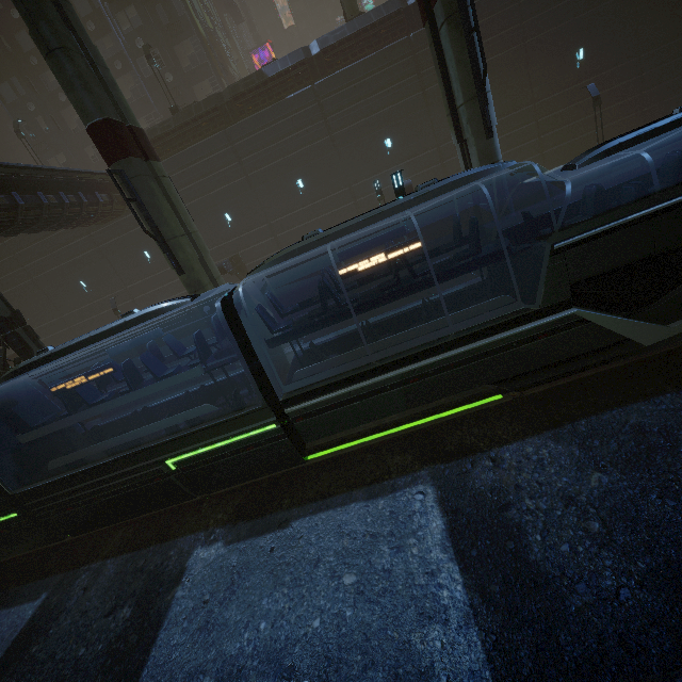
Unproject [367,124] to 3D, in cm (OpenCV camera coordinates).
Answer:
(161, -1338, 2105)

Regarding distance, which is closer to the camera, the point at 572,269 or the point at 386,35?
the point at 572,269

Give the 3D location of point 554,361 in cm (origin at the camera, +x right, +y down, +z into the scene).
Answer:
(490, 48, 782)

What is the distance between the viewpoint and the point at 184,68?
96.4 ft

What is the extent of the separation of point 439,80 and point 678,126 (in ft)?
22.5

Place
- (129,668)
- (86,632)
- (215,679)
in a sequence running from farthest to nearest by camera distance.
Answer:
(86,632), (129,668), (215,679)

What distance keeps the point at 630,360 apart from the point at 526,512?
5.29 metres

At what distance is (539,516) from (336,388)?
15.8ft

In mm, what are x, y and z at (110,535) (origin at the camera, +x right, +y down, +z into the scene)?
(-7770, 6550, 11484)

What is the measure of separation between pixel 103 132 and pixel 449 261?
10.6m

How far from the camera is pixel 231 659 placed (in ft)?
21.6

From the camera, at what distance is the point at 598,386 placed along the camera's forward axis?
889 cm

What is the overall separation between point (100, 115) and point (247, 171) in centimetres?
1304

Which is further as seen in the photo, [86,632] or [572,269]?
[86,632]

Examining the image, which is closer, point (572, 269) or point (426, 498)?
point (572, 269)

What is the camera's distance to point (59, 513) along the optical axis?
9812mm

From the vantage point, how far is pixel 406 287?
7.29 metres

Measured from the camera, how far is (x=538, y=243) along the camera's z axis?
8992mm

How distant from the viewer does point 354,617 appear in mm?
6367

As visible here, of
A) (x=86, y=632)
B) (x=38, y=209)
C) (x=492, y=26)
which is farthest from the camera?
(x=492, y=26)

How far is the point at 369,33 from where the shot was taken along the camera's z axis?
19.7 metres

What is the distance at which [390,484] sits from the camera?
875 cm

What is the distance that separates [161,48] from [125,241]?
669 inches
